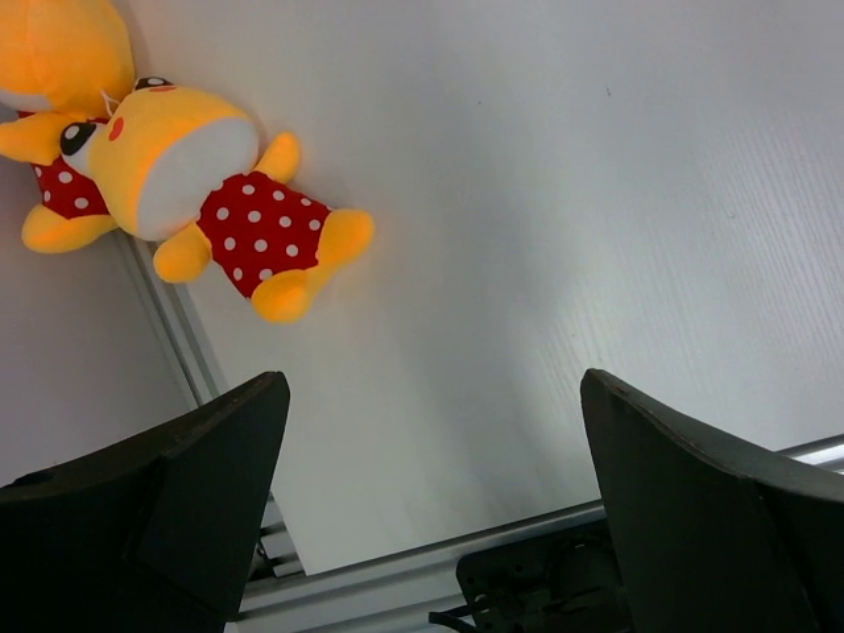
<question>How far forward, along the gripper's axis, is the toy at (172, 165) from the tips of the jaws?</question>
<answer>191 mm.</answer>
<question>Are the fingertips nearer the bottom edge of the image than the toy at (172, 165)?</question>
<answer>Yes.</answer>
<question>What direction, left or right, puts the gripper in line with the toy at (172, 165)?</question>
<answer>Left.</answer>
